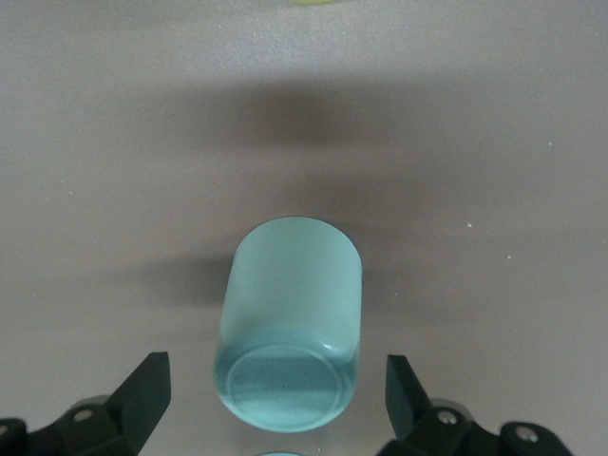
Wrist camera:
**Question:** Seen from my wrist camera, is the light blue cup at (x=288, y=351) above or below my line, and how far, in cm?
**Answer:** up by 2.1

